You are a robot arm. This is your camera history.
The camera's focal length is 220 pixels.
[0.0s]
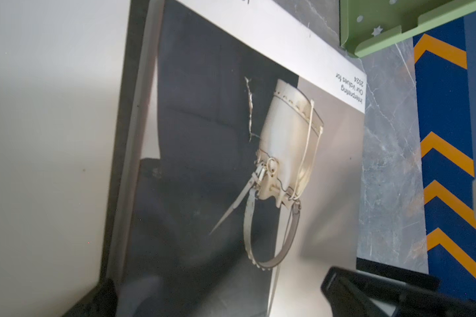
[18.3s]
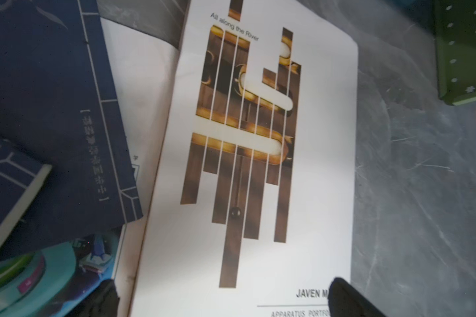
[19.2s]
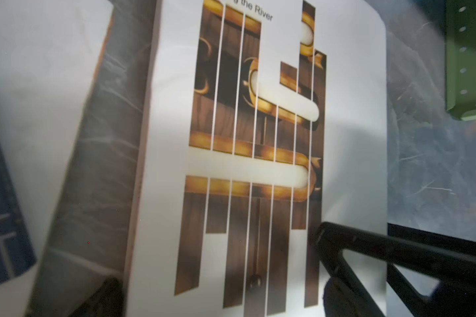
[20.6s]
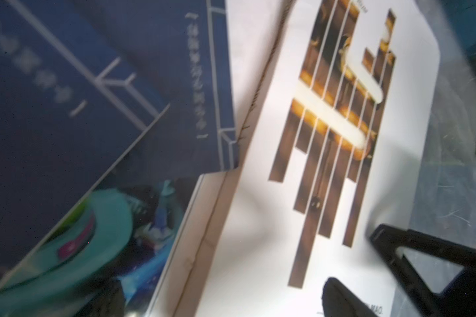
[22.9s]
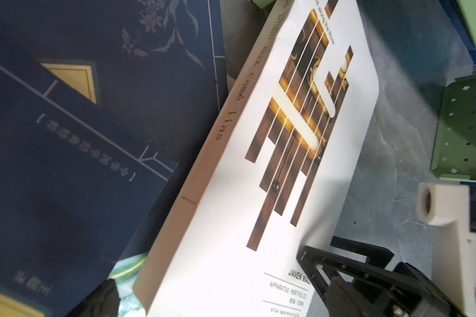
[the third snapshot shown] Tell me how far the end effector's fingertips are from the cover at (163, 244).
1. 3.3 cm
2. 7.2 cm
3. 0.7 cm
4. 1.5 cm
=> 1
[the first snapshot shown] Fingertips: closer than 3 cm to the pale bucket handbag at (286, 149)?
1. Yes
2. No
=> 2
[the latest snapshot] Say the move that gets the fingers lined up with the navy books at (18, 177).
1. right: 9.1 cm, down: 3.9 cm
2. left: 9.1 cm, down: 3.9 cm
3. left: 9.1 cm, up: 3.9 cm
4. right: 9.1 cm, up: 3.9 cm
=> 3
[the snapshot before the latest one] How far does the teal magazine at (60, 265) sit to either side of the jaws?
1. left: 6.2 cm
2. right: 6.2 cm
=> 1
